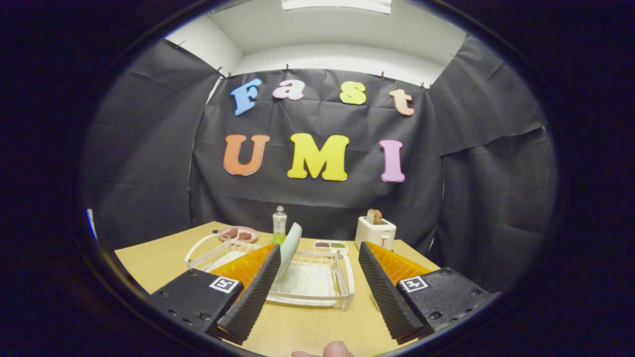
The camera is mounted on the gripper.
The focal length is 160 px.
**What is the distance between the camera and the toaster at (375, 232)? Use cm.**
About 56.1 centimeters

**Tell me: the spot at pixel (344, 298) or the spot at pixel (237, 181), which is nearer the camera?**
The spot at pixel (344, 298)

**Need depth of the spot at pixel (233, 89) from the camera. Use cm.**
About 94.6 centimeters

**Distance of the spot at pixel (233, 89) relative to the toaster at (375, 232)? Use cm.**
About 150.1 centimeters

